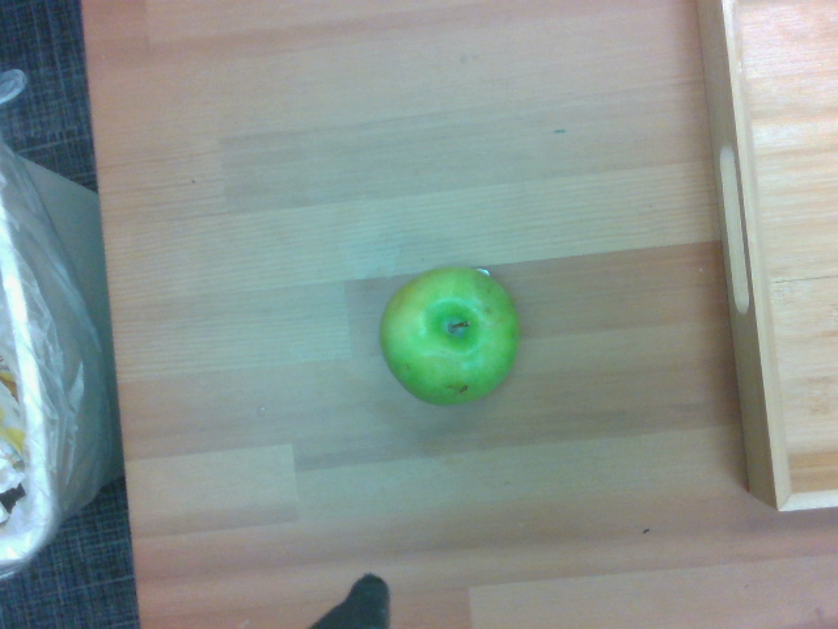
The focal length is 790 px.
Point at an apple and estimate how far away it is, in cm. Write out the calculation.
Pixel: (449, 324)
Endpoints: (380, 336), (517, 336)
Span in pixels = 517 − 380 = 137 px
True span ≈ 6.4 cm
Depth = focal length × true span / span in pixels = 790 × 6.4 / 137 = 36.9 cm
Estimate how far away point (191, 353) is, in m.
0.41
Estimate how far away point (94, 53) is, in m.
0.42
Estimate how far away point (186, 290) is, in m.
0.41
